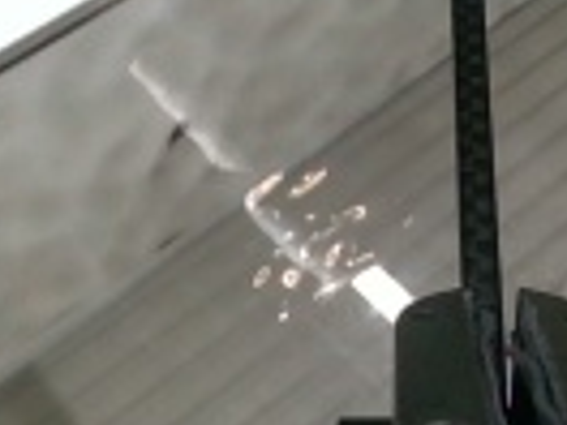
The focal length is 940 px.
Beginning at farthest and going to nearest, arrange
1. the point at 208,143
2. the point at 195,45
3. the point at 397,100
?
the point at 397,100 > the point at 208,143 > the point at 195,45

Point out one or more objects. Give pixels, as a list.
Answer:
- chopstick (470, 83)

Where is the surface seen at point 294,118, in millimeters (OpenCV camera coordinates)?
(3, -22, 228)

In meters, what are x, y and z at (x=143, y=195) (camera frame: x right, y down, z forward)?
(-0.030, -0.003, 0.213)

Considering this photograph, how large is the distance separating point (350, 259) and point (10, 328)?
0.078m

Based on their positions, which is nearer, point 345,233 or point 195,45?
point 195,45

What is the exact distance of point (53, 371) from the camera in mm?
220

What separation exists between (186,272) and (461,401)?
15.5cm

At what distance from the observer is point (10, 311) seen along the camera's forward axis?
0.691 feet

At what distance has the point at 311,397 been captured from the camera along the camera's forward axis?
206 millimetres

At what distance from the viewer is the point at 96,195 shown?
204 millimetres

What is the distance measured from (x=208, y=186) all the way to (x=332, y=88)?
3.8 cm

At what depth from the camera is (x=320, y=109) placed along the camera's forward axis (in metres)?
0.232

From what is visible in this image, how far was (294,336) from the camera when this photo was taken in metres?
0.214

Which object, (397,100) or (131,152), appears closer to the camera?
(131,152)

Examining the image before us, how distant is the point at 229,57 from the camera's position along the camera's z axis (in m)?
0.203

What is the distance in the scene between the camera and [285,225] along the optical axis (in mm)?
230

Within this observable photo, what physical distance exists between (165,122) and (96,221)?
27 mm
